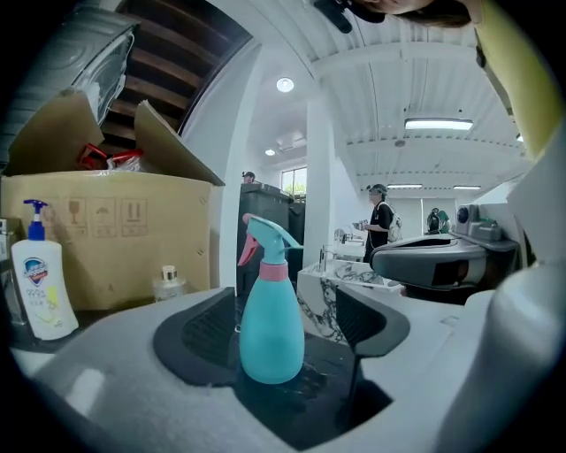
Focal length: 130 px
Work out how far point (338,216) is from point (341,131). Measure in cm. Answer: 399.9
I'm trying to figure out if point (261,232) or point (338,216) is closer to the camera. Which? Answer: point (261,232)
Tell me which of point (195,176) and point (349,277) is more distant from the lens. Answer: point (349,277)
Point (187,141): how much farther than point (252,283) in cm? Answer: 37.1
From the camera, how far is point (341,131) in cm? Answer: 214.0
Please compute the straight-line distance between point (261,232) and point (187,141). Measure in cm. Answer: 186.6
